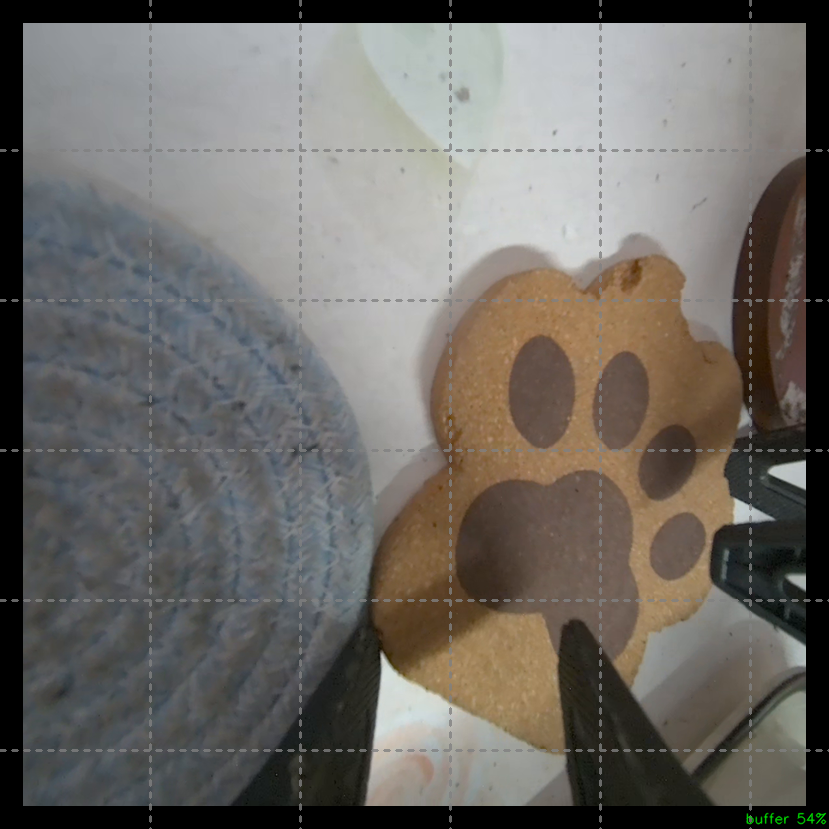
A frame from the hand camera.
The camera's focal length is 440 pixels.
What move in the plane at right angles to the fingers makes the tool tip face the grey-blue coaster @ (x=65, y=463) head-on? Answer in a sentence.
Relative to where the gripper currently aims, the grey-blue coaster @ (x=65, y=463) lies 2.4 inches to the left and 2.0 inches up.
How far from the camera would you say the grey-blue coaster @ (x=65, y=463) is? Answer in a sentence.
In this image, the depth of the grey-blue coaster @ (x=65, y=463) is roughly 2.6 inches.
